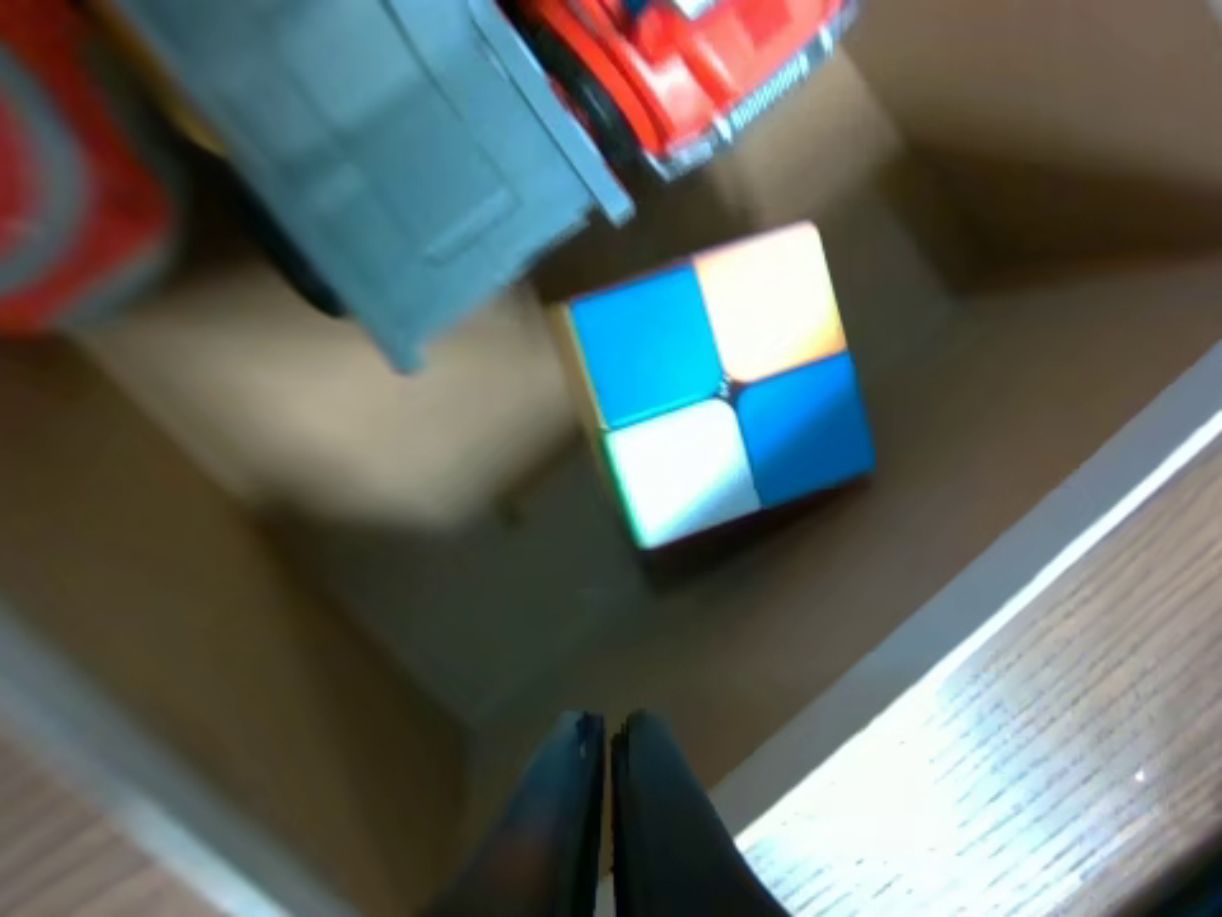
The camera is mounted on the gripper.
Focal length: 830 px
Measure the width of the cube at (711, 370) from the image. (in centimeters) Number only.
5.0
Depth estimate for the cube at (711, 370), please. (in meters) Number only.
0.154
